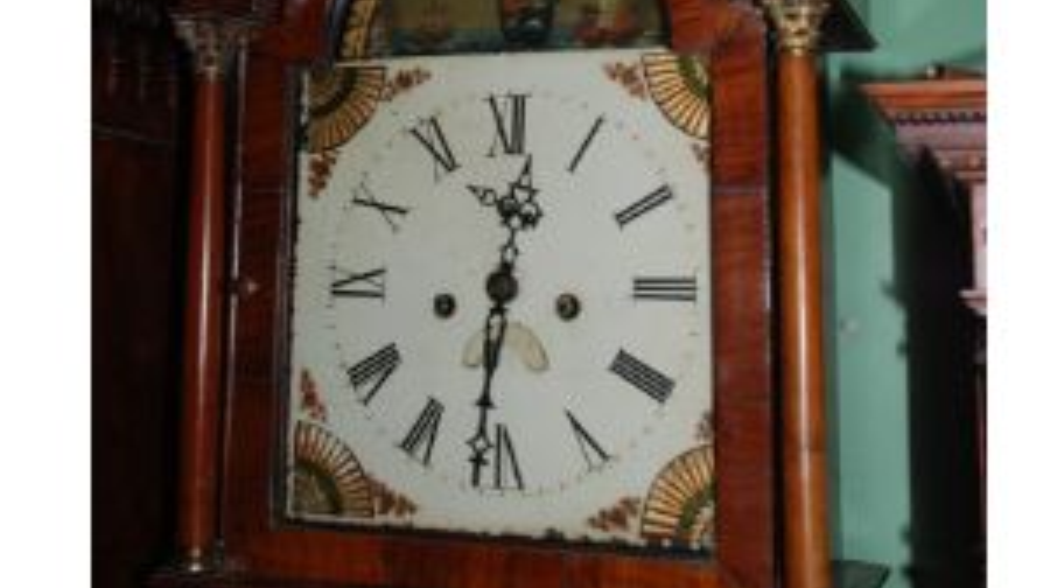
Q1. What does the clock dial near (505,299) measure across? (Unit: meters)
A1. 0.331 m

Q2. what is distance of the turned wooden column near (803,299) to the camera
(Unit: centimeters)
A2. 128.9 cm

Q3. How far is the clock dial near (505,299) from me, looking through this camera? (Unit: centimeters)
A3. 137.5 cm

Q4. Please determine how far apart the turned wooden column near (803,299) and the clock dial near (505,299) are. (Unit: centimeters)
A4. 21.3 cm

